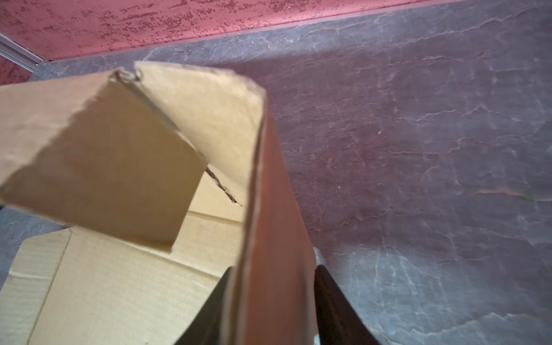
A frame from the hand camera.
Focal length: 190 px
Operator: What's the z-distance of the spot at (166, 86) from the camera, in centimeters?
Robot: approx. 6.8cm
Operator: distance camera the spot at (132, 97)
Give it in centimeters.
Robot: approx. 7.1cm
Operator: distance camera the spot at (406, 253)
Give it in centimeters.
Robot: approx. 15.1cm
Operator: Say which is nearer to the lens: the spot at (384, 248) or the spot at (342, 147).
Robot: the spot at (384, 248)
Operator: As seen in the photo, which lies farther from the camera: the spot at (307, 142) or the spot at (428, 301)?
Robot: the spot at (307, 142)
